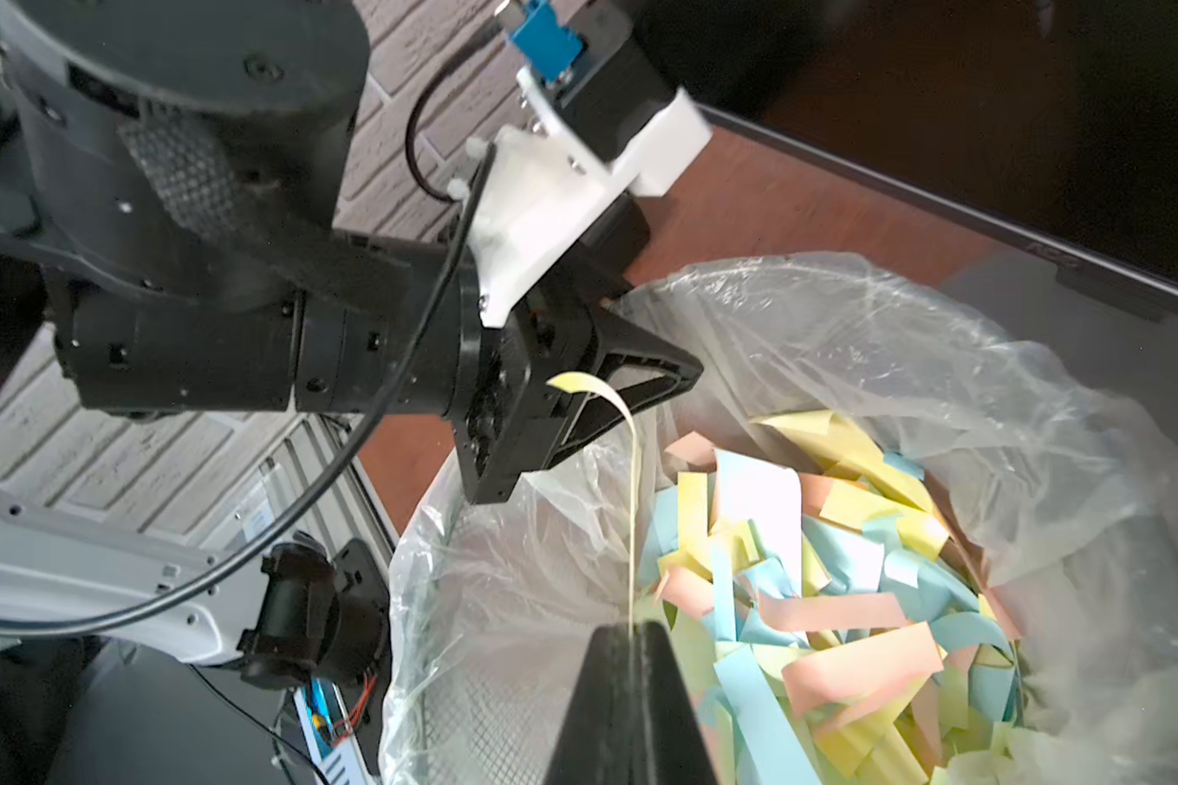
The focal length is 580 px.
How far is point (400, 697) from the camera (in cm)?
19.9
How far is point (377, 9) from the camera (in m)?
0.615
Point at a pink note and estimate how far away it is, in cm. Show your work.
Pixel: (854, 610)
Opposite edges: (760, 614), (902, 611)
Apparent span = √((902 − 760)² + (614 − 611)²) = 142 px
Physical span ≈ 6.4 cm
Distance from the camera = focal length × physical span / apparent span = 580 × 6.4 / 142 = 26.1 cm
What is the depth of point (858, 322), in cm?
21.4
